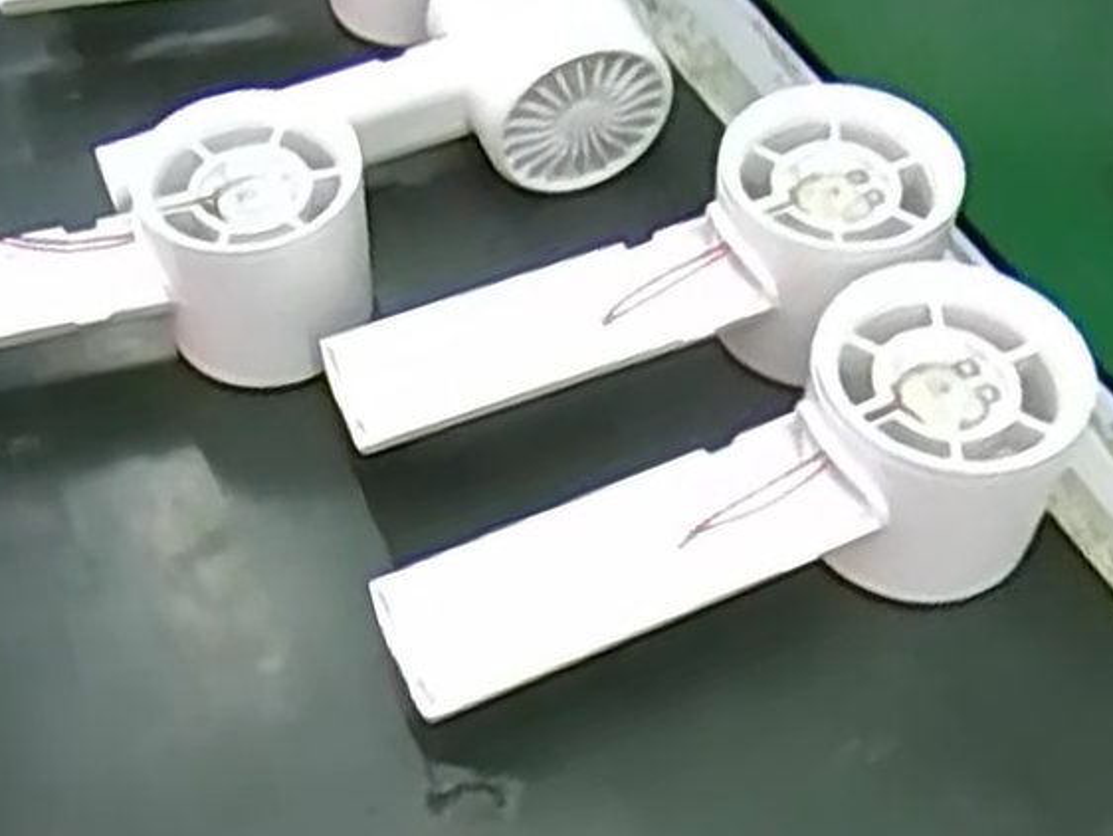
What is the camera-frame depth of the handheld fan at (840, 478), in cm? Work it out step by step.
Opposite edges: (420, 718), (1067, 316)
Physical size across the view ≈ 16.9 cm
Size in pixels = √((1067 − 420)² + (718 − 316)²) = 762 px
Focal length ≈ 1520 px
Depth = focal length × physical size / size in pixels = 1520 × 16.9 / 762 = 33.7 cm
